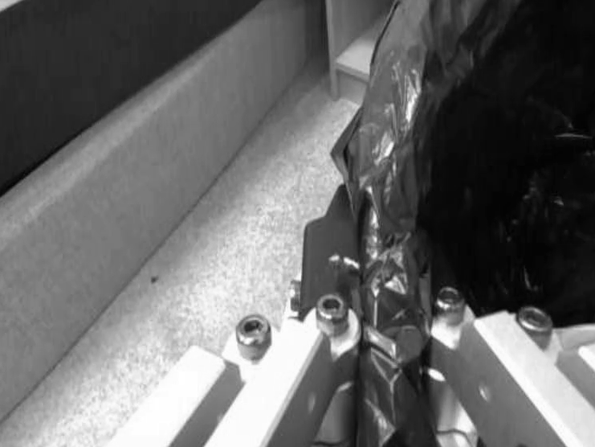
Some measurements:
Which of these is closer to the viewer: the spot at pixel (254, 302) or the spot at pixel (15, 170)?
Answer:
spot at pixel (15, 170)
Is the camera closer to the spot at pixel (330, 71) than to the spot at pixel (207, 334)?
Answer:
Nope.
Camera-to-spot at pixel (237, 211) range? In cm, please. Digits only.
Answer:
65.0
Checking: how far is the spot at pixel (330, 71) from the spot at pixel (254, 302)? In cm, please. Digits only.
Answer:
38.5
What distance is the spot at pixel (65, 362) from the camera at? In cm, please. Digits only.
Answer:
53.9
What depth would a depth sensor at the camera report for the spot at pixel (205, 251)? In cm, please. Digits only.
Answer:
61.2
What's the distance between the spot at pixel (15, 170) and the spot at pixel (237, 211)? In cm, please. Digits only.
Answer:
30.5
